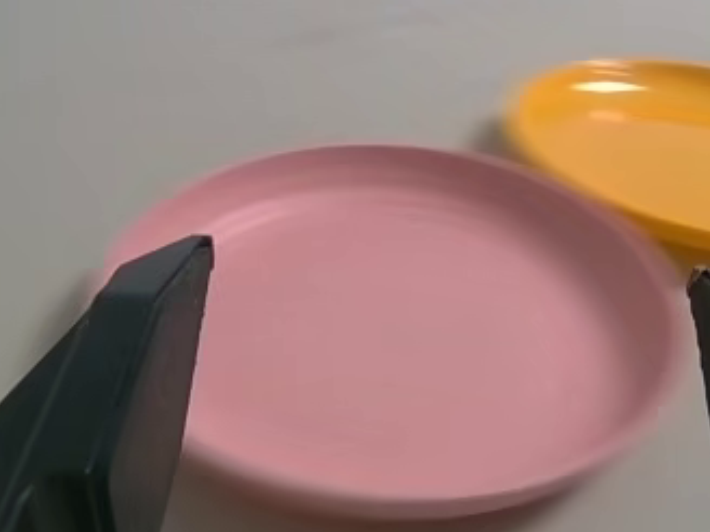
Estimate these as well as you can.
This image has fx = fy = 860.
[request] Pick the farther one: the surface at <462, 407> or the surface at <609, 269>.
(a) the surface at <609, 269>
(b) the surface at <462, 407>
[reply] (a)
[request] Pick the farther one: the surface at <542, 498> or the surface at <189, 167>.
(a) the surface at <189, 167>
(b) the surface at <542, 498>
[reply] (a)
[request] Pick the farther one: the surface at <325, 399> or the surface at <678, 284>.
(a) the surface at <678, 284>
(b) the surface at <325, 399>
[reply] (a)
